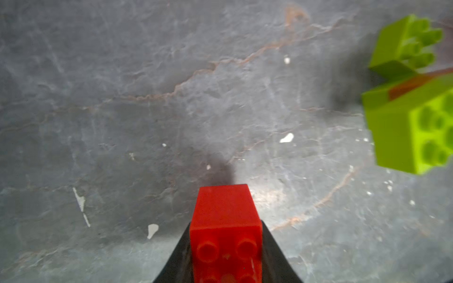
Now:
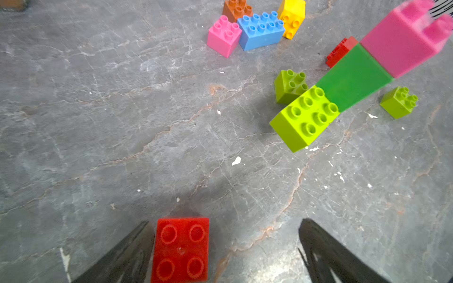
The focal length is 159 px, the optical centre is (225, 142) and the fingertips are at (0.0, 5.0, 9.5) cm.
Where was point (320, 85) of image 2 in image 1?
out of view
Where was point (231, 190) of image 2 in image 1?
[270, 172]
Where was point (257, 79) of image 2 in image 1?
[360, 16]
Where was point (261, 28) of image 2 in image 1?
out of view
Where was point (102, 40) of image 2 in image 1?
out of view
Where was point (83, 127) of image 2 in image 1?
[89, 28]
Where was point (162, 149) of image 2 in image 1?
[200, 97]
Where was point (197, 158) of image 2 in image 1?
[241, 122]
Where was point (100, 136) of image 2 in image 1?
[115, 51]
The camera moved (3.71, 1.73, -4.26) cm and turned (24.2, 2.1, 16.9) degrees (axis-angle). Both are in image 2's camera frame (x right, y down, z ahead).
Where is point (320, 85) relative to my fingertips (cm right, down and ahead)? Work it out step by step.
In image 1: out of view, so can't triangulate
Depth by eye ≈ 13.6 cm
Right of the camera ≈ 8.1 cm
Down from the camera ≈ -4.5 cm
From the fingertips = (right, down, depth) - fingertips = (8.1, -4.5, 13.6) - (0.0, 5.0, 9.5) = (8.1, -9.5, 4.1) cm
If I closed now, would that point be between the fingertips? no
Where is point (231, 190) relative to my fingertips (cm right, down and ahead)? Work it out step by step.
In image 1: (270, 172)
Lens distortion: small
Corrected for the turn = (270, 172) rotated by (-24.2, -2.1, -16.9) degrees = (290, 233)
Disparity in x = 290 - 231 = 59 px
Pixels from centre = 290 - 225 = 65 px
Depth = (focal length × move right - pixels from centre × move ahead) / disparity = (159 × 3.71 - 65 × (-4.26)) / 59 = (589.89 - (-276.9)) / 59 = 866.79 / 59 = 14.7 cm
Right of the camera ≈ 0.6 cm
Down from the camera ≈ 4.2 cm
From the fingertips = (right, down, depth) - fingertips = (0.6, 4.2, 14.7) - (0.0, 5.0, 9.5) = (0.6, -0.8, 5.2) cm
If I closed now, would that point be between the fingertips? no
